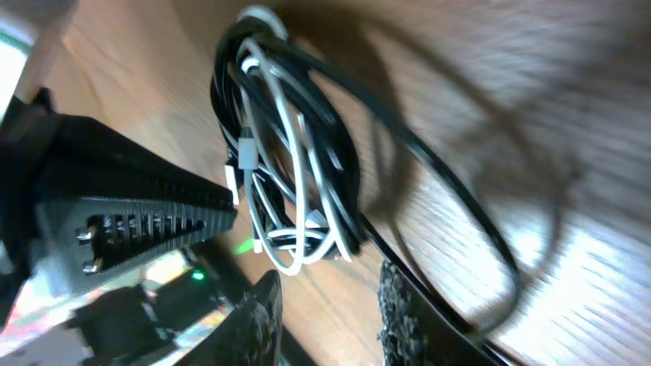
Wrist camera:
- Is pixel [536, 197] nearer than 40 mm to the camera or not?
- No
- If you measured straight from pixel [214, 37] to pixel [464, 188] with a ruler, what would you get?
- 151 mm
- Tell me the distance from the viewpoint to pixel [214, 37].
- 176 mm
- Measure how much further back pixel [289, 237] is relative to pixel [501, 176].
- 69 mm
- Find which of pixel [464, 188] and pixel [151, 202] lies farther from the camera.
- Pixel [151, 202]
- What is the distance between pixel [151, 202] and pixel [373, 200], measured point to point?
- 93 mm
- Give me the depth of pixel [373, 200].
- 134 mm
